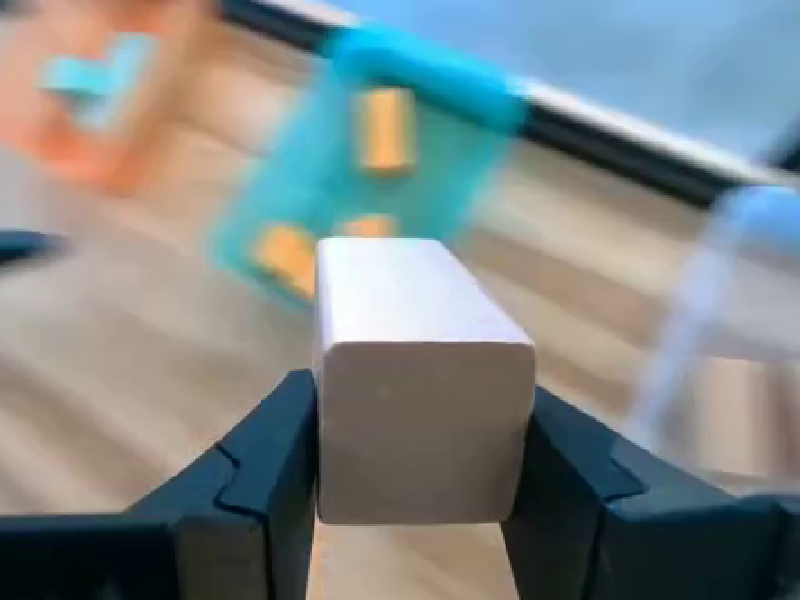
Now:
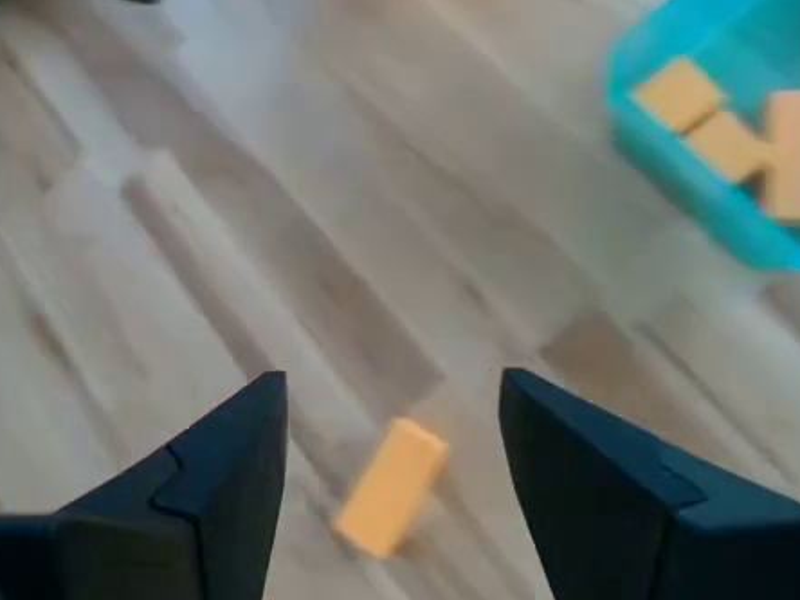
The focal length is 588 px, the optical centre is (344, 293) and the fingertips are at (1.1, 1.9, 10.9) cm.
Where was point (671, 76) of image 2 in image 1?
[270, 236]
